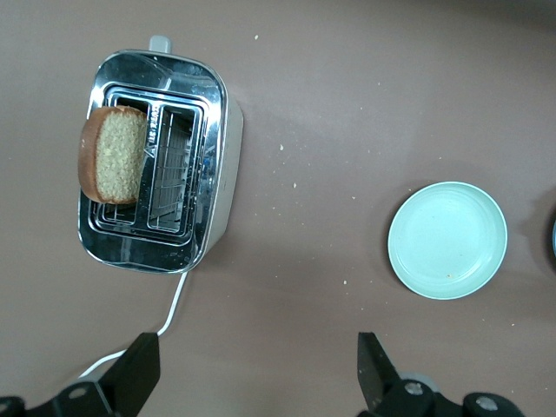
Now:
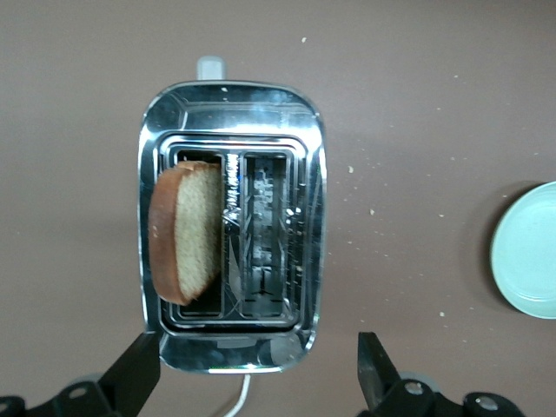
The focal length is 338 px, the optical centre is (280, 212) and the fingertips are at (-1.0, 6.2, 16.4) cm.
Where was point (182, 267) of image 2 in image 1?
[101, 174]
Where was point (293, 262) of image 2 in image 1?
[190, 192]
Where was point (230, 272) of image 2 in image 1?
[143, 191]
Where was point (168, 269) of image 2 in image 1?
[88, 171]
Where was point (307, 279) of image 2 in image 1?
[198, 205]
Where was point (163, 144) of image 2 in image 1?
[108, 91]
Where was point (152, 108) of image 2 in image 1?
[104, 64]
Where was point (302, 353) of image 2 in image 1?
[191, 264]
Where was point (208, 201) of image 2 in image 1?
[136, 138]
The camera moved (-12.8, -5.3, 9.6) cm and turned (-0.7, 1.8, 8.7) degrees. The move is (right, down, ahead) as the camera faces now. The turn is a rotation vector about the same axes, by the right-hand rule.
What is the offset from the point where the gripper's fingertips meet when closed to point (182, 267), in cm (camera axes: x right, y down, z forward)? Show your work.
Same point in image 1: (101, 174)
Lens distortion: small
Corrected for the turn = (101, 174) rotated by (0.7, -1.8, -8.7) degrees = (83, 198)
Parallax in x = 83 - 182 = -99 px
Pixels from centre = 83 - 280 = -197 px
Depth = (focal length * move right - pixels from centre * move ahead) / parallax = (338 * (-12.8) - (-197) * 9.6) / (-99) = (-4326.4 - (-1891.2)) / (-99) = -2435.2 / (-99) = 24.6 cm
Right of the camera = (x - centre x) * depth / focal length = (182 - 280) * 24.6 / 338 = -7.1 cm
Down from the camera = (y - centre y) * depth / focal length = (267 - 212) * 24.6 / 338 = 4.0 cm
Offset = (right, down, depth) - fingertips = (-7.1, 4.0, 24.6) - (-1.0, 6.2, 16.4) = (-6.1, -2.2, 8.2) cm
Between the fingers? no
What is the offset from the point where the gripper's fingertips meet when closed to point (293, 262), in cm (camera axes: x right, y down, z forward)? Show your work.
Same point in image 1: (190, 192)
Lens distortion: small
Corrected for the turn = (190, 192) rotated by (0.7, -1.8, -8.7) degrees = (176, 202)
Parallax in x = 176 - 293 = -117 px
Pixels from centre = 176 - 280 = -104 px
Depth = (focal length * move right - pixels from centre * move ahead) / parallax = (338 * (-12.8) - (-104) * 9.6) / (-117) = (-4326.4 - (-998.4)) / (-117) = -3328 / (-117) = 28.4 cm
Right of the camera = (x - centre x) * depth / focal length = (293 - 280) * 28.4 / 338 = 1.1 cm
Down from the camera = (y - centre y) * depth / focal length = (262 - 212) * 28.4 / 338 = 4.2 cm
Offset = (right, down, depth) - fingertips = (1.1, 4.2, 28.4) - (-1.0, 6.2, 16.4) = (2.1, -2.0, 12.0) cm
Between the fingers? no
